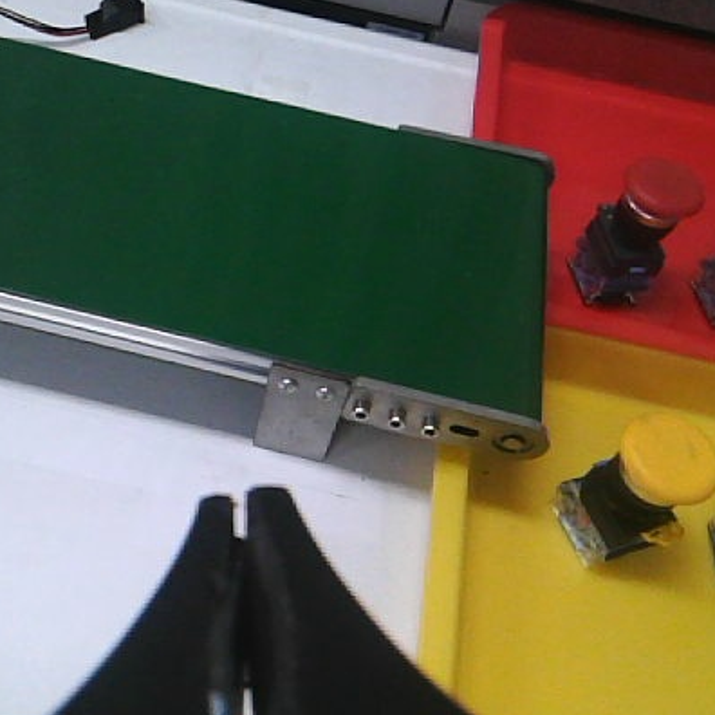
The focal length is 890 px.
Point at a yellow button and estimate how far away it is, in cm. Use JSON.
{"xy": [670, 464], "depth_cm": 33.5}
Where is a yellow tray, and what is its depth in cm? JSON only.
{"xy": [627, 665], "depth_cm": 36.4}
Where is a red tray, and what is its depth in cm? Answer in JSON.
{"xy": [598, 94], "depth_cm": 57.5}
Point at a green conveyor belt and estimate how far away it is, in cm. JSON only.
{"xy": [293, 235], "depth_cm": 39.4}
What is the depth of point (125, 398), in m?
0.42
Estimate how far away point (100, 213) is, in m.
0.39
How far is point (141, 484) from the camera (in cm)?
39.4
